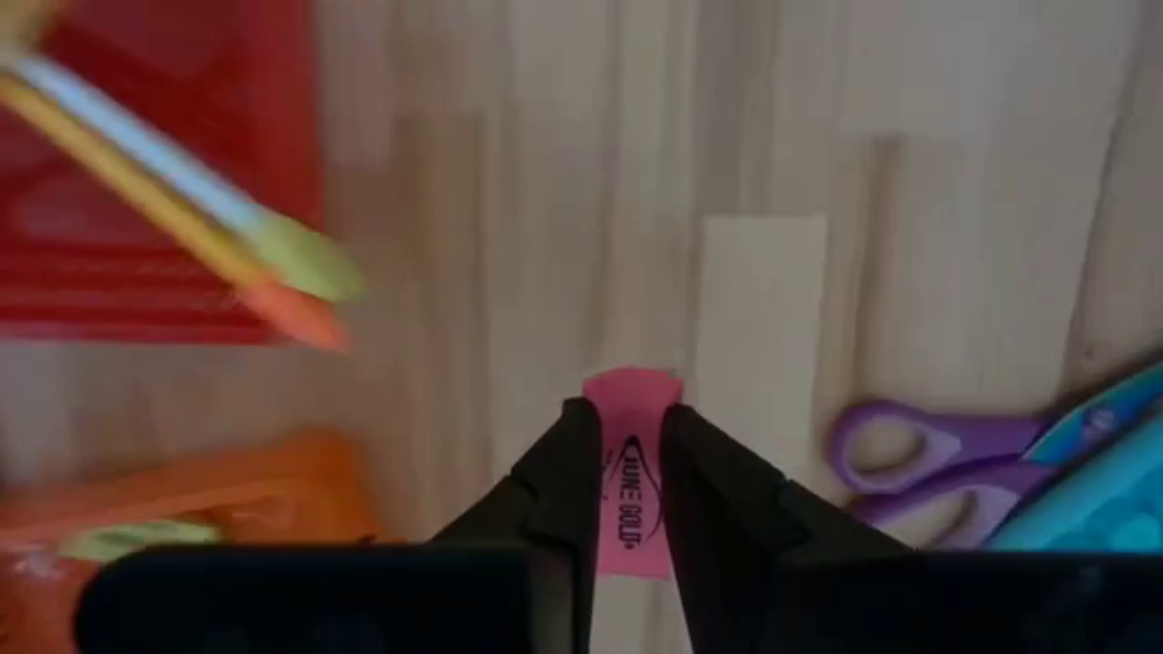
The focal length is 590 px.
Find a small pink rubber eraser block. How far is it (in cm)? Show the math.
Position in the image: (629, 467)
Opposite edges: (623, 575), (633, 368)
Span in pixels = √((633 - 623)² + (575 - 368)²) = 207 px
True span ≈ 3.6 cm
Depth = focal length × true span / span in pixels = 590 × 3.6 / 207 = 10.3 cm
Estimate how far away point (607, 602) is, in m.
0.220
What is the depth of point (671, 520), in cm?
9.5
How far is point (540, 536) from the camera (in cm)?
6.0
